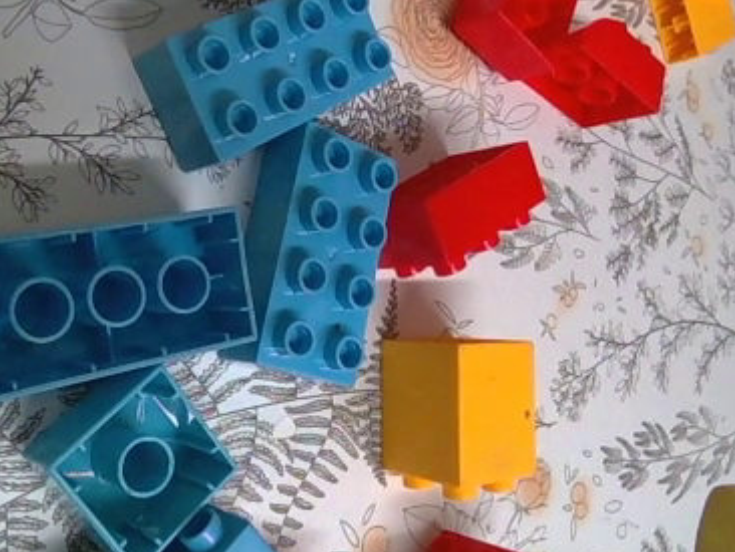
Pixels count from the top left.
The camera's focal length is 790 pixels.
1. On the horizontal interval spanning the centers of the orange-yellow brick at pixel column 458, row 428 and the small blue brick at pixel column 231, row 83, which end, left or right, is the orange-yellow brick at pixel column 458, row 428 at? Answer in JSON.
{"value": "right"}
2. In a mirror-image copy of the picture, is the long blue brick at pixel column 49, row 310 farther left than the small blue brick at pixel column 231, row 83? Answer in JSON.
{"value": "no"}
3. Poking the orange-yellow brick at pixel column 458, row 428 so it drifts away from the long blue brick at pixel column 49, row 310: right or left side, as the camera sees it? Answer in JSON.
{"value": "left"}
